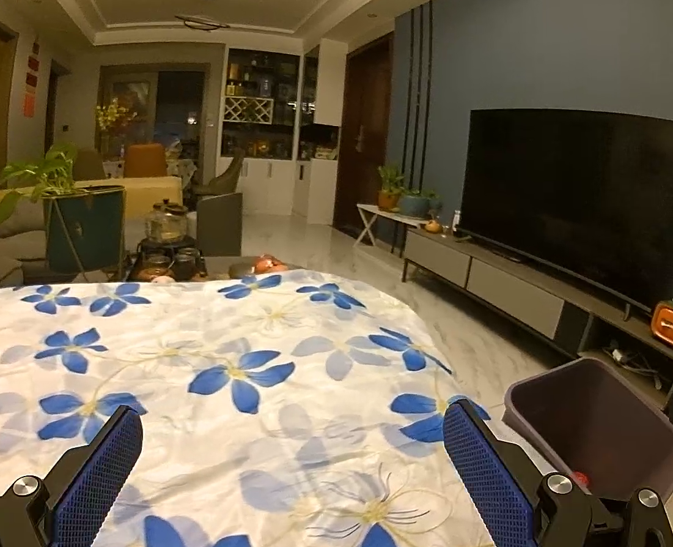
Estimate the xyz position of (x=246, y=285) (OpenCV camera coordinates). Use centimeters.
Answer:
(-14.1, 1.8, 57.3)

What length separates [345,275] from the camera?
2.691 m

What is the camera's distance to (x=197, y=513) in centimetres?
19.0

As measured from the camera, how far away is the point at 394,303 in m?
0.573

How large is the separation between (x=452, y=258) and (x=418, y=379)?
1.916 metres

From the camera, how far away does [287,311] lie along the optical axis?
47.2cm

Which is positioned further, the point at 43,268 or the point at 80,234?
the point at 43,268

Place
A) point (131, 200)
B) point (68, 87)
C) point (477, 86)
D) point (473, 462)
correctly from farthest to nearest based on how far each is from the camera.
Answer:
point (68, 87) > point (477, 86) > point (131, 200) > point (473, 462)

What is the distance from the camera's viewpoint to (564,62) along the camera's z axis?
5.307ft

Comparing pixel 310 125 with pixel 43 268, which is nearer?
pixel 43 268

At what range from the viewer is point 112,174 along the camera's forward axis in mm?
2907

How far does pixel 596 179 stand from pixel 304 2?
11.754 ft

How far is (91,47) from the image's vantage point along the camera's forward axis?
352.6cm

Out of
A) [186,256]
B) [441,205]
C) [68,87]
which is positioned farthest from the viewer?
[68,87]

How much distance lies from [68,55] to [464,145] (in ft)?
16.104

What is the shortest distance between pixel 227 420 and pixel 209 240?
2.054 metres

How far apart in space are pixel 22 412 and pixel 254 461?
215 mm

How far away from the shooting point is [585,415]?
437mm

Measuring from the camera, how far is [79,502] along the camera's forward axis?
56 millimetres

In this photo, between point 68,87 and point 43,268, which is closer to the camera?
point 43,268

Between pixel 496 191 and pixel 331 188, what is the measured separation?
290.6cm

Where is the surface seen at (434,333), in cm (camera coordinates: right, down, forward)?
(51.1, 29.8, 186.0)

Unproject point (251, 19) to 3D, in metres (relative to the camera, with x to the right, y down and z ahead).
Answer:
(-0.970, -3.281, 3.885)
